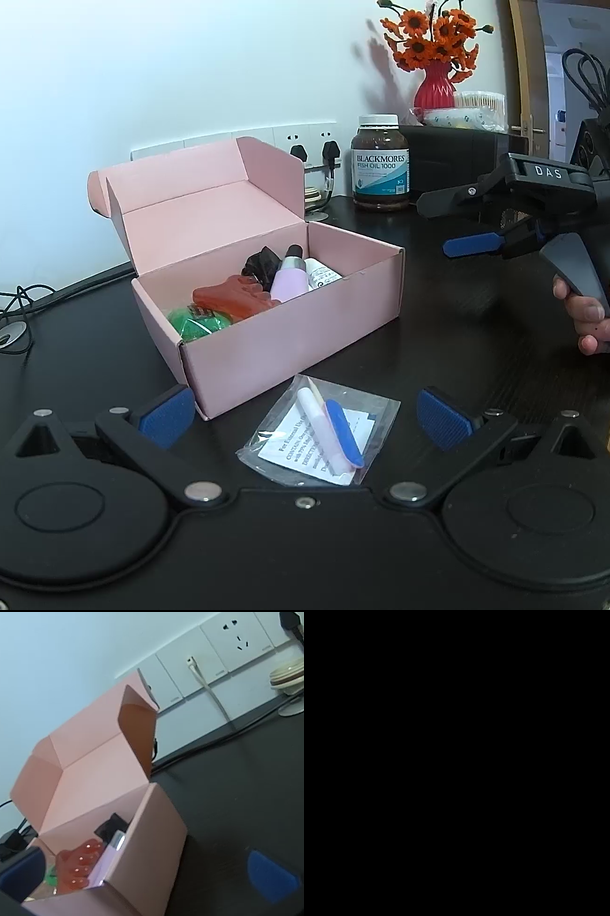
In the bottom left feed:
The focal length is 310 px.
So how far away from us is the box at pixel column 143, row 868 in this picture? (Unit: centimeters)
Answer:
approximately 20.1 centimeters
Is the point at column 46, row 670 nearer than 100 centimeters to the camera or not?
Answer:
yep
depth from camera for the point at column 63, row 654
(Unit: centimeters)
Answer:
approximately 52.8 centimeters
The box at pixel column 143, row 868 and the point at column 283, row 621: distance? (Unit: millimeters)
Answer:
approximately 412 millimeters
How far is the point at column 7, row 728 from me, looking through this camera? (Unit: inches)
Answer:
approximately 24.3 inches
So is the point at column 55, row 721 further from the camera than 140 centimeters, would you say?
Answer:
nope
